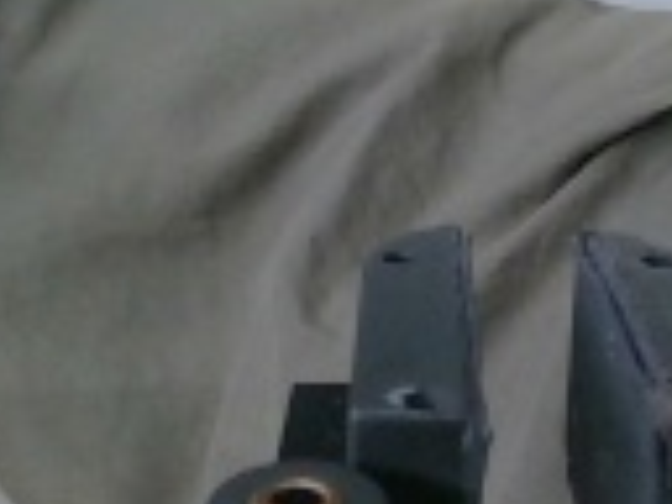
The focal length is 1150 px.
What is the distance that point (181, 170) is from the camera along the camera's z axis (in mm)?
245

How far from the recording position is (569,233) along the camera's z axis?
0.594ft

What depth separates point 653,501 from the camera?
2.91 inches

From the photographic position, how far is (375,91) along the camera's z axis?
0.746ft

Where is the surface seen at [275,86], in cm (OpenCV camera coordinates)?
(-1.2, -3.5, 24.2)

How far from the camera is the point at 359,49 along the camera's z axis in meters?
0.235

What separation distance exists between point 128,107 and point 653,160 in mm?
126

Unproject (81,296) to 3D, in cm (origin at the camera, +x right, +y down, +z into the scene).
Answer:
(-5.6, 1.0, 25.7)

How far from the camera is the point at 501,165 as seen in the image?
0.661 ft

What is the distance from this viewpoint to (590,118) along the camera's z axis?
190mm

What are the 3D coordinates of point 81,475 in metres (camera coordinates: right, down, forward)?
(-0.056, 0.050, 0.259)

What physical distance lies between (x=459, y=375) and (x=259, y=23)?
0.619 ft

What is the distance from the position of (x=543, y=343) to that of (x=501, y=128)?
0.188 ft

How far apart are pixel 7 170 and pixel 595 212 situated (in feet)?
0.474

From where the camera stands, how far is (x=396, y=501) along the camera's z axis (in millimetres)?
76

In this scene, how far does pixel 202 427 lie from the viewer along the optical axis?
0.824 feet
